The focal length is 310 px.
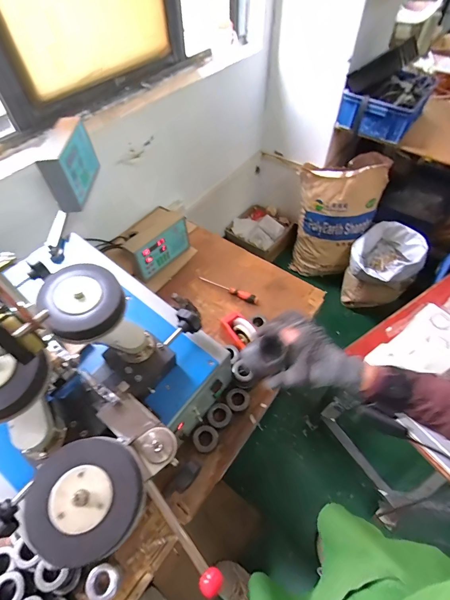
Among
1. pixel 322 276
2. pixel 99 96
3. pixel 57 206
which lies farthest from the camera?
pixel 322 276

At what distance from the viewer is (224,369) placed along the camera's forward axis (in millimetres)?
742

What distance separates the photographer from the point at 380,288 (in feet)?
5.34

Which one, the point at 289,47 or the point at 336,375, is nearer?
the point at 336,375

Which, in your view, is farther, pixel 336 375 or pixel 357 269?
pixel 357 269

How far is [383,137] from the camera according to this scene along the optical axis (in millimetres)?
1358

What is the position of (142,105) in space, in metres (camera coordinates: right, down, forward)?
(-0.287, -0.677, 1.095)

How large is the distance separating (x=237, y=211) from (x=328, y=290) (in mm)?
783

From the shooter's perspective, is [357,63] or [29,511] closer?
[29,511]

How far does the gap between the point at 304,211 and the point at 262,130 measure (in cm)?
48.9

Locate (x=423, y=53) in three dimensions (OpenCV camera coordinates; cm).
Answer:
(107.3, -133.2, 169.4)

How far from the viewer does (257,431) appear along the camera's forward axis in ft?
4.48

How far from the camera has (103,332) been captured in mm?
520

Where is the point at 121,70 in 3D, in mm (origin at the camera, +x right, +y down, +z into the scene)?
(-337, -748, 1023)

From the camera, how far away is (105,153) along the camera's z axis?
1.08 meters

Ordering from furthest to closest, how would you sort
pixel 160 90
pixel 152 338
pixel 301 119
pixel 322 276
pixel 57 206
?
pixel 322 276 > pixel 301 119 > pixel 160 90 > pixel 57 206 > pixel 152 338

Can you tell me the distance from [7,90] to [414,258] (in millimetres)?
1693

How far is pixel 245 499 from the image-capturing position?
123.8 centimetres

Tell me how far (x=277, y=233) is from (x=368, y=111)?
2.377 ft

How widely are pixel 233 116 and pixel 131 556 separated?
180.7 cm

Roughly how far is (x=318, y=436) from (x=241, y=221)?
1225mm

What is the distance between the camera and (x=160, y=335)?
0.73m

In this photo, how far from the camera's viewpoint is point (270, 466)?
131.7 cm
